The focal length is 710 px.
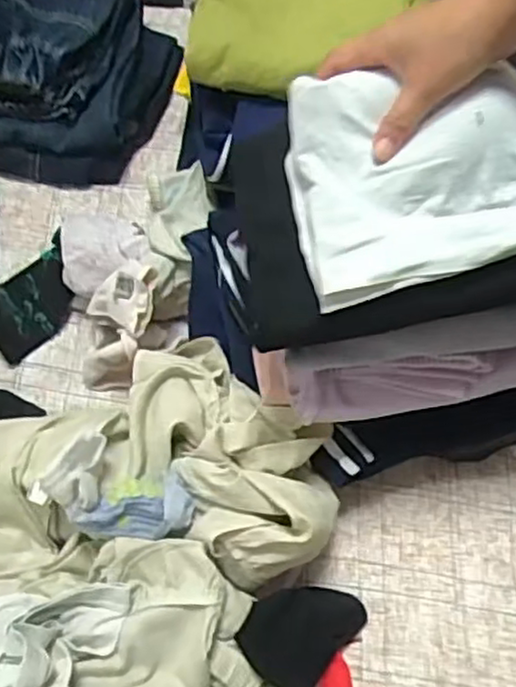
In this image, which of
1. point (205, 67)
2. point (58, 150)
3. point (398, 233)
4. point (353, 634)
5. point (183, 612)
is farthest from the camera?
point (58, 150)

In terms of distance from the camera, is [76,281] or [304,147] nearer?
[304,147]

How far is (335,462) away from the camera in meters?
0.608

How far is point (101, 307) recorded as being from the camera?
679 mm

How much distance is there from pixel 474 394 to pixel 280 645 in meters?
0.263

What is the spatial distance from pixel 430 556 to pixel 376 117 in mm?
406

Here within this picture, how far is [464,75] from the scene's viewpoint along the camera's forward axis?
0.445 metres

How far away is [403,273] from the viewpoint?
1.480 ft

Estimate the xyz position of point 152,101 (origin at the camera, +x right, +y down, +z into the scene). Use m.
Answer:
(-0.118, -0.272, 0.811)

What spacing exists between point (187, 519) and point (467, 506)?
11.05 inches

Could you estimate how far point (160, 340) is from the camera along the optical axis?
0.706m

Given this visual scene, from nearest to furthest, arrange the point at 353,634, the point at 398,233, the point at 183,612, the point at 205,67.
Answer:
the point at 398,233, the point at 183,612, the point at 353,634, the point at 205,67

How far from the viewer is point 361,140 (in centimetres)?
46.6

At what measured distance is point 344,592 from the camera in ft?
2.077

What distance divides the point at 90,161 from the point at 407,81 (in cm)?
41.9

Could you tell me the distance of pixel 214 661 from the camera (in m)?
0.553

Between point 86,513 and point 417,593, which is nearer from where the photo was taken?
point 86,513

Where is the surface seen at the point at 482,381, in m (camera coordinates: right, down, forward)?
(0.178, 0.030, 0.553)

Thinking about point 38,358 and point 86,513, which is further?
point 38,358

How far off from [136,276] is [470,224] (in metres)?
0.312

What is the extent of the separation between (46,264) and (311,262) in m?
0.372

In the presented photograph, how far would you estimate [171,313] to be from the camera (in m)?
0.713

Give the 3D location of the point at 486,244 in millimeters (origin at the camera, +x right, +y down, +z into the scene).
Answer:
(146, -63, 450)
